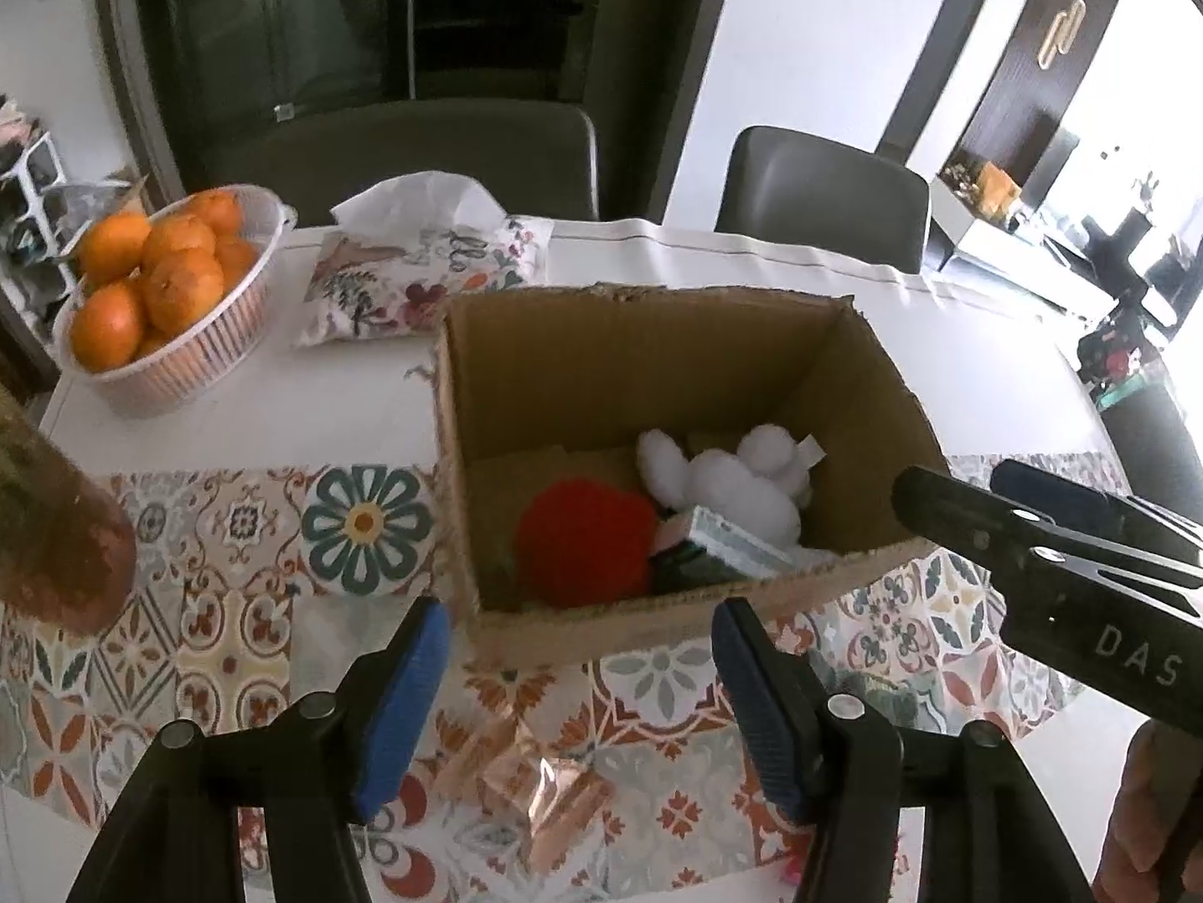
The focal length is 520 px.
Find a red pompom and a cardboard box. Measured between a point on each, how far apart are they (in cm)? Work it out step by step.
Red pompom: at (584, 535), depth ≈ 25.7 cm
Cardboard box: at (551, 380), depth ≈ 27.8 cm
Offset across the image ≈ 8.4 cm
Depth offset = 27.8 − 25.7 = 2.1 cm
Straight-line distance = √(offset across the image² + depth offset²) = √(8.4² + 2.1²) = 8.7 cm
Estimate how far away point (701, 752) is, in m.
0.275
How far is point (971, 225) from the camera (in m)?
1.691
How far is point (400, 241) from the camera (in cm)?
35.4
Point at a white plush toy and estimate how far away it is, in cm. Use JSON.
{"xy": [756, 485], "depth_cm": 28.8}
